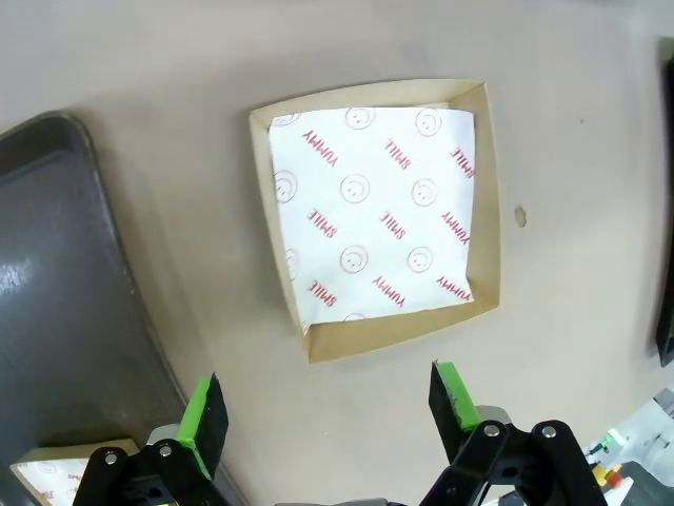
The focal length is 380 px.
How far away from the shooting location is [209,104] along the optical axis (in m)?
0.192

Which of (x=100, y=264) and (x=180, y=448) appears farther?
(x=100, y=264)

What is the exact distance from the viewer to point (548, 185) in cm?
25.0

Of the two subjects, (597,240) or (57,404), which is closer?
(57,404)

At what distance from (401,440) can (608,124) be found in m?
0.319

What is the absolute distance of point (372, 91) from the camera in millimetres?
183

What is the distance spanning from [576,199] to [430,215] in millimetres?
135

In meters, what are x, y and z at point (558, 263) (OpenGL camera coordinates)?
(0.180, -0.004, -0.273)

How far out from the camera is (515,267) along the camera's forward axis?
0.868 feet

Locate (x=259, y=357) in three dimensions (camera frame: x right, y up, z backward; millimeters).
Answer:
(-51, -66, -243)

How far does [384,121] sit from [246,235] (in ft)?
0.340

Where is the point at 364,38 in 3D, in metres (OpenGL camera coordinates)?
(0.017, 0.128, -0.197)

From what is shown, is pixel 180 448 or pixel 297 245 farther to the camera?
pixel 297 245

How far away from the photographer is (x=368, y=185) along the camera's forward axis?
0.724 ft

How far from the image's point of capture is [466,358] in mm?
280

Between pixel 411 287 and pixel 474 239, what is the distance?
5.2cm

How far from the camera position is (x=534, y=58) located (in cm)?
21.9

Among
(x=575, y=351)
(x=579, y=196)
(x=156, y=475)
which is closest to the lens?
(x=156, y=475)

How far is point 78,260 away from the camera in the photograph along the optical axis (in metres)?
0.196

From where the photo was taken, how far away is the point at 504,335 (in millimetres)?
282

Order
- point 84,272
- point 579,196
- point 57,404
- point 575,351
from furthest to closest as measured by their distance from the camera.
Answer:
point 575,351
point 579,196
point 57,404
point 84,272

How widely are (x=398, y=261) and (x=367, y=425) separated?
136 mm

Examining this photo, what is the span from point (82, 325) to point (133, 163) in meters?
0.110
